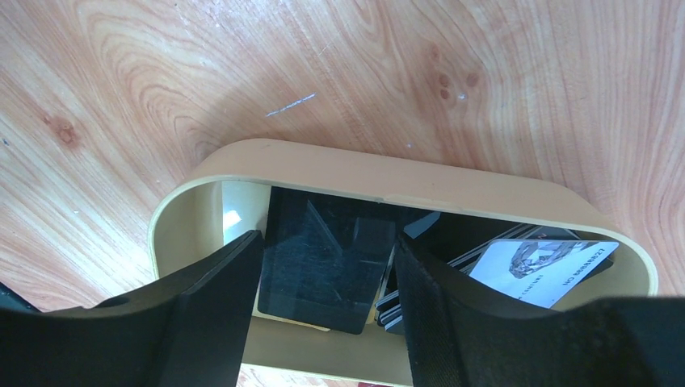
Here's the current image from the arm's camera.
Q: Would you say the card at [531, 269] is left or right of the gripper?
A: right
